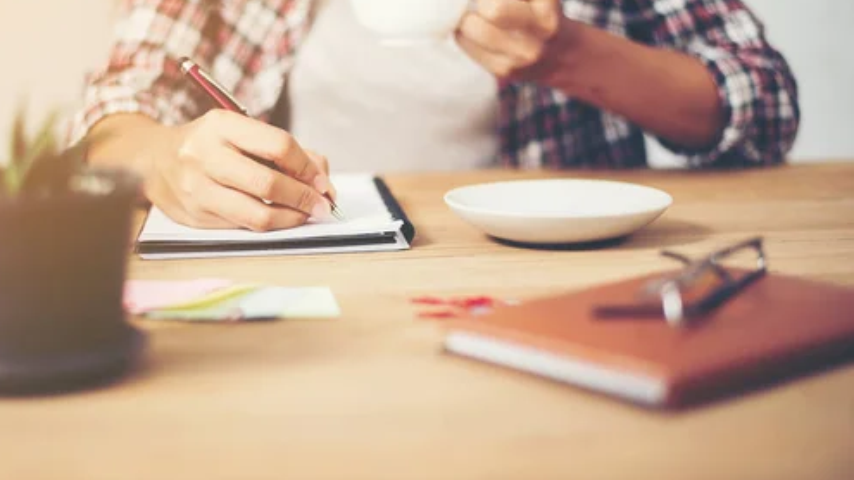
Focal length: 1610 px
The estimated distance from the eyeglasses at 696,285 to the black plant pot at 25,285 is 0.365 metres.
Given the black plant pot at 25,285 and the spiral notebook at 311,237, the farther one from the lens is the spiral notebook.
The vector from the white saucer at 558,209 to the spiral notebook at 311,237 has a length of 0.198 metres.
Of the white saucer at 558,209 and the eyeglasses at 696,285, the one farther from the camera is the white saucer.
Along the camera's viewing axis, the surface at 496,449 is 0.761 metres out.
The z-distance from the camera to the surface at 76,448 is 0.764 metres.
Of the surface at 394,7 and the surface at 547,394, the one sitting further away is the surface at 394,7.
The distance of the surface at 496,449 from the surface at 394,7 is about 0.546 metres.
